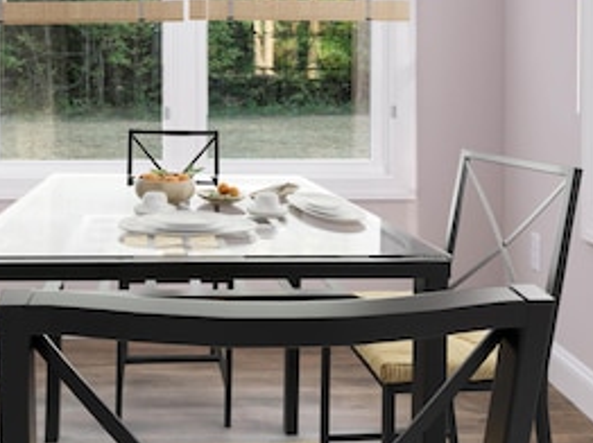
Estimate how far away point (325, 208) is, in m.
2.045
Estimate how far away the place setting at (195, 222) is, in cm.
181.0
